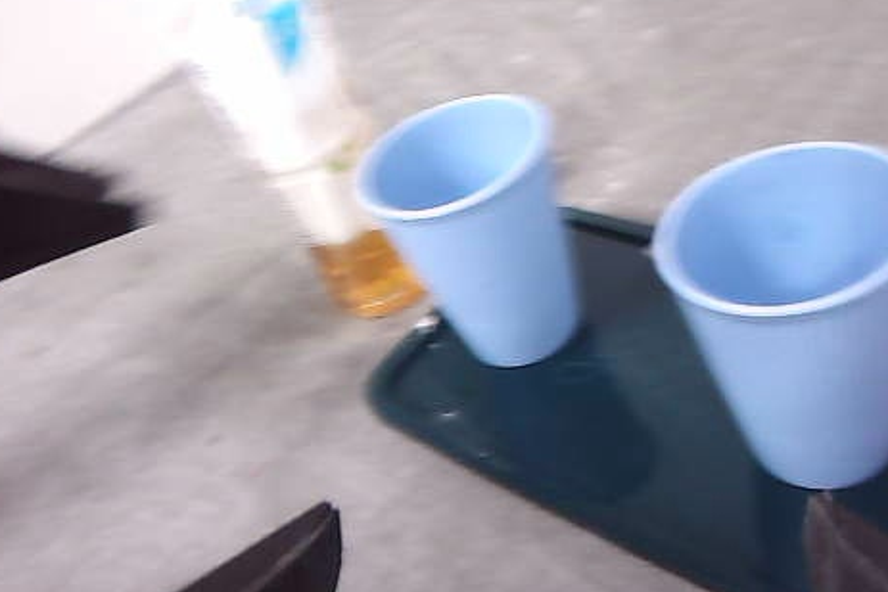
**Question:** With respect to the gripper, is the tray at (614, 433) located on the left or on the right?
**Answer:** I'd say right.

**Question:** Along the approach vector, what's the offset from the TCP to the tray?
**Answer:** 221 millimetres from the fingertips.

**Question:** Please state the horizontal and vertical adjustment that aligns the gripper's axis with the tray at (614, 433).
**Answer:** It's 18 millimetres to the right and 106 millimetres down.

